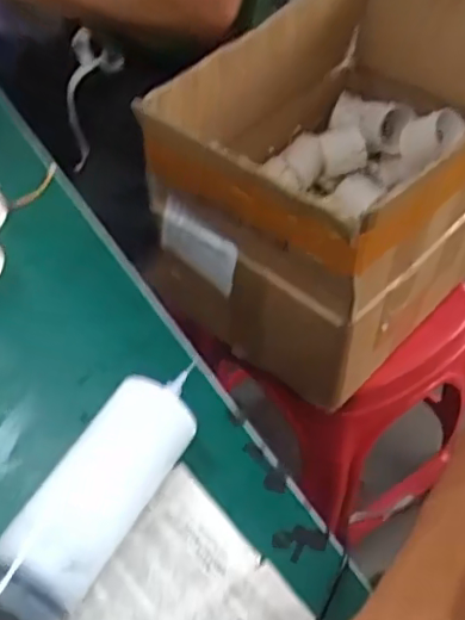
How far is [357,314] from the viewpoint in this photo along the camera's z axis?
25.44 inches

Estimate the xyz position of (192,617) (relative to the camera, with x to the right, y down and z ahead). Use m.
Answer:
(-0.022, 0.167, 0.343)

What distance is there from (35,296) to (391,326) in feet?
1.26

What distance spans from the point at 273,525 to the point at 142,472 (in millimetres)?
85

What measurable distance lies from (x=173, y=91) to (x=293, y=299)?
22.7 cm

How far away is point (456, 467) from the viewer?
0.34 m

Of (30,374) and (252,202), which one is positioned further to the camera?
(252,202)

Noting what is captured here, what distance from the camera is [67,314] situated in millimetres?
506

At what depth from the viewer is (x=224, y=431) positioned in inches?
16.81

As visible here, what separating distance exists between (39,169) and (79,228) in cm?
8.3

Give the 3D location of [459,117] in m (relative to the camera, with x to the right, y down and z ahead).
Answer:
(0.272, -0.221, 0.860)

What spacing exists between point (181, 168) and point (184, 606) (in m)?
0.43

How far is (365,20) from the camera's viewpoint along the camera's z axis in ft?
2.95

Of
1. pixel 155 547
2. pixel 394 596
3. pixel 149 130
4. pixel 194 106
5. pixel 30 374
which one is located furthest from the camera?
pixel 194 106

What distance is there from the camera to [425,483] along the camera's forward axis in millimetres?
1054

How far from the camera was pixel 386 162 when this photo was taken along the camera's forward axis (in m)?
0.90

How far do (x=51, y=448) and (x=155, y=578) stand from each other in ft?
0.38

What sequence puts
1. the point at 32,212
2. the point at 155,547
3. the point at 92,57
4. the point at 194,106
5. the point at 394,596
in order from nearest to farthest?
the point at 394,596
the point at 155,547
the point at 32,212
the point at 194,106
the point at 92,57

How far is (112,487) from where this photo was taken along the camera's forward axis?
1.182 feet

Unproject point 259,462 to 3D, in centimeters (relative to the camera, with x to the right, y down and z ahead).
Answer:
(1.7, 9.6, 41.4)

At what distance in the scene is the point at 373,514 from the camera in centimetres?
103.8

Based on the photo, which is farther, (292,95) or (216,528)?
(292,95)

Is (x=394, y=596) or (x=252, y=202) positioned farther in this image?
(x=252, y=202)
